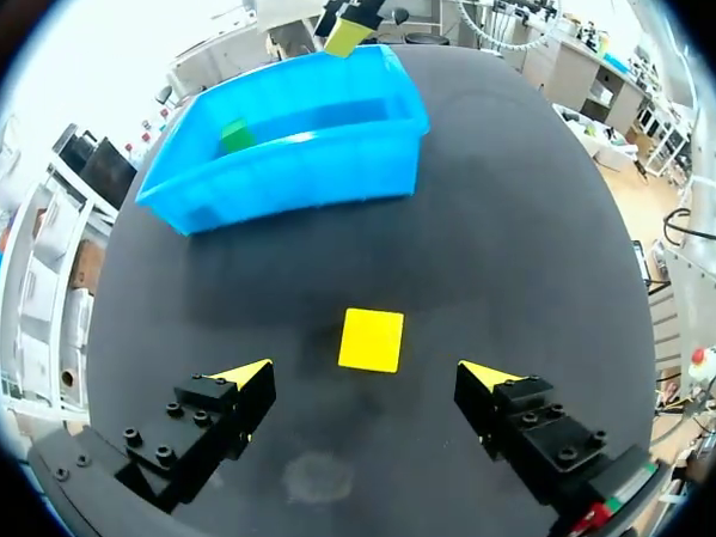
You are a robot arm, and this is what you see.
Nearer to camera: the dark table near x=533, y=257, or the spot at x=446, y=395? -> spot at x=446, y=395
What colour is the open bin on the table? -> Bright blue
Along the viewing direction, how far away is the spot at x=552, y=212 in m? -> 0.171
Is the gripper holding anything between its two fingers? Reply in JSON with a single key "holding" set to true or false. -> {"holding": false}
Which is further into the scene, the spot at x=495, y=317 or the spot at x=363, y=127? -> spot at x=495, y=317
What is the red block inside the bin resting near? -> The block in the bin is green, not red; it's near the bin's left side.
